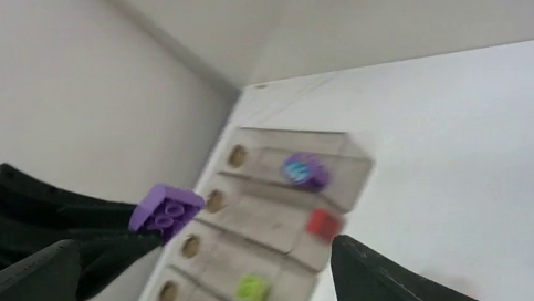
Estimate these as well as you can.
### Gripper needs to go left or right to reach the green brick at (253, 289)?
right

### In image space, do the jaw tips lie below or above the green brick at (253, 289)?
above

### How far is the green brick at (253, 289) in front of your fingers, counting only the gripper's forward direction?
about 176 mm

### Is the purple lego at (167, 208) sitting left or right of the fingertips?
left

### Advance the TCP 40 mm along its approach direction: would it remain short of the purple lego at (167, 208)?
yes

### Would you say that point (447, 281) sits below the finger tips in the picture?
yes

